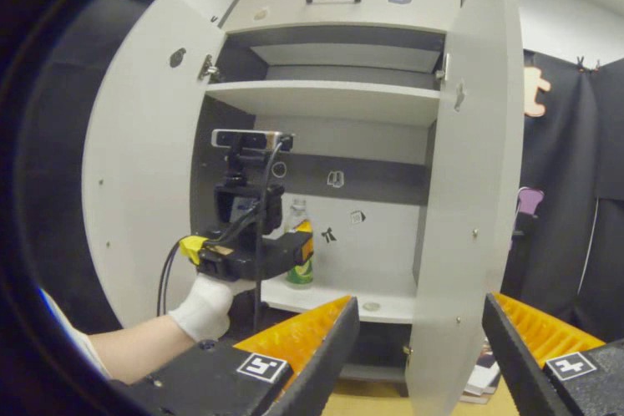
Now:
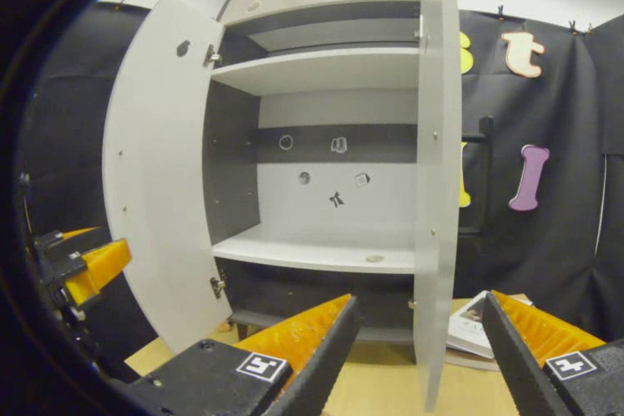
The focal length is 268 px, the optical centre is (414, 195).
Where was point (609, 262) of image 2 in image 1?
[592, 301]
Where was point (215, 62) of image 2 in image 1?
[211, 75]
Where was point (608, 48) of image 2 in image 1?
[614, 89]
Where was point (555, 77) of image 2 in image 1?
[557, 117]
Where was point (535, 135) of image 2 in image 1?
[533, 175]
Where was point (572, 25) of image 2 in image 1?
[580, 61]
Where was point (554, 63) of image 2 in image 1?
[558, 102]
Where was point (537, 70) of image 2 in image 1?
[541, 109]
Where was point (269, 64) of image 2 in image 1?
[274, 88]
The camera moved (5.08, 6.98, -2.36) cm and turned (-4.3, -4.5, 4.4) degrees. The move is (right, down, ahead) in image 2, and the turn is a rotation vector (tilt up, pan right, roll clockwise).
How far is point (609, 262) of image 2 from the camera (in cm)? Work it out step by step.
Match in image 1: (592, 301)
Lens distortion: too large to triangulate
Depth by eye ≈ 89.7 cm
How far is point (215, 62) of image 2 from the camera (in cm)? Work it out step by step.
Match in image 1: (211, 75)
Lens distortion: too large to triangulate
Depth by eye ≈ 39.1 cm
